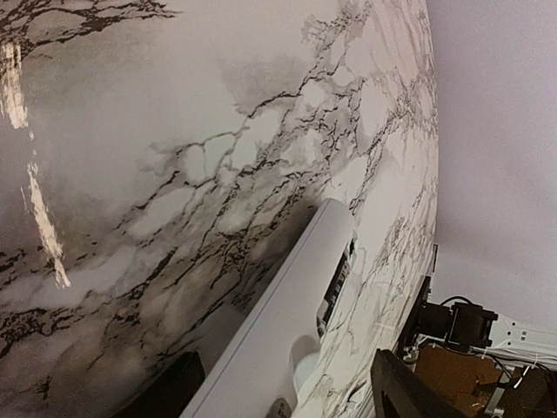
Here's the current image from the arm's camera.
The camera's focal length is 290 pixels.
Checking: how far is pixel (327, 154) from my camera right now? 15.5 cm.
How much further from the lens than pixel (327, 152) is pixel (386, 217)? 10.3 cm.
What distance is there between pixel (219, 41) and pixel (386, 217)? 21.5 cm.
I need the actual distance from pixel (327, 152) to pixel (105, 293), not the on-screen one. 12.5 cm.
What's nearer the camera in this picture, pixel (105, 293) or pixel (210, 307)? Pixel (105, 293).
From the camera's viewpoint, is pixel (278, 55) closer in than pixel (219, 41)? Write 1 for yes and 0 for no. 0
